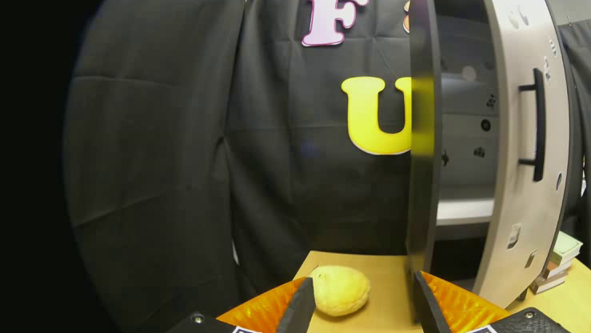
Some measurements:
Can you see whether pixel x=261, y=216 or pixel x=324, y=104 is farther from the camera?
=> Pixel x=261, y=216.
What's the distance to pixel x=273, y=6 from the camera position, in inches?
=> 39.3 in.
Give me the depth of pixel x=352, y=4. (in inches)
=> 34.7 in.
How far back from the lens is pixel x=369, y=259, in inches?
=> 34.3 in.
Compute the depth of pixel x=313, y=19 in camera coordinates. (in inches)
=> 37.4 in.
